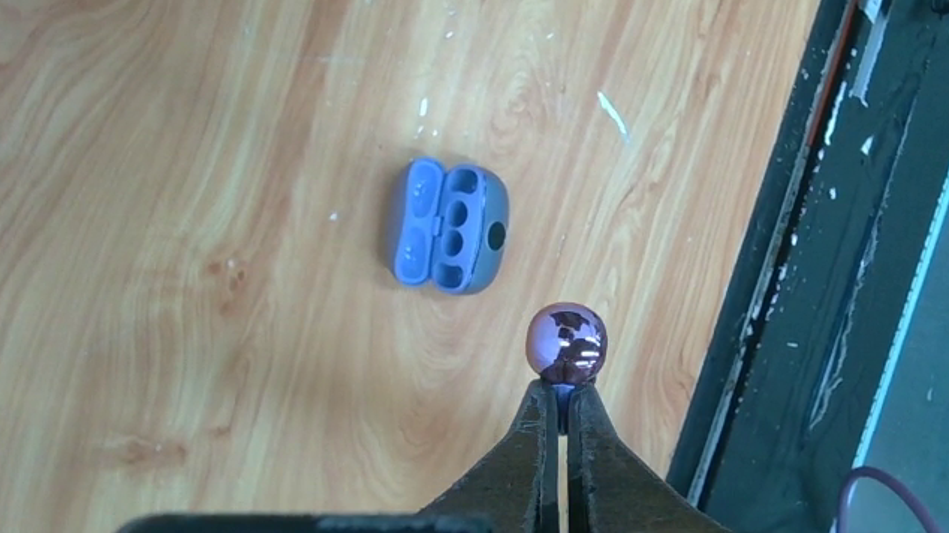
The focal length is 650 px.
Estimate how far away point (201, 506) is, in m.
0.310
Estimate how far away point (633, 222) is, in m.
0.381
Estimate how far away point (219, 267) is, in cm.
29.8
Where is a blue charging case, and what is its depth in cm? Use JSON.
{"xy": [449, 205], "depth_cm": 31.6}
